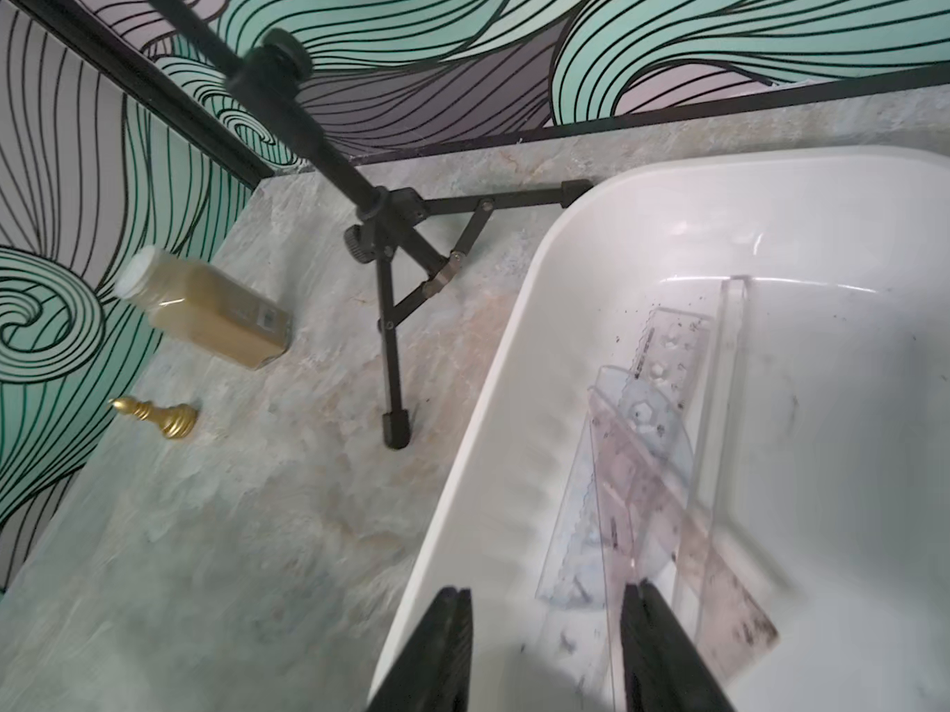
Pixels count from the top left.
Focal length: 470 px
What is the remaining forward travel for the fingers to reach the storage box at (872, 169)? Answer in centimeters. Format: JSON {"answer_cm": 11.5}
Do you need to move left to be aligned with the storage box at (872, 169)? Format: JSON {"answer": false}
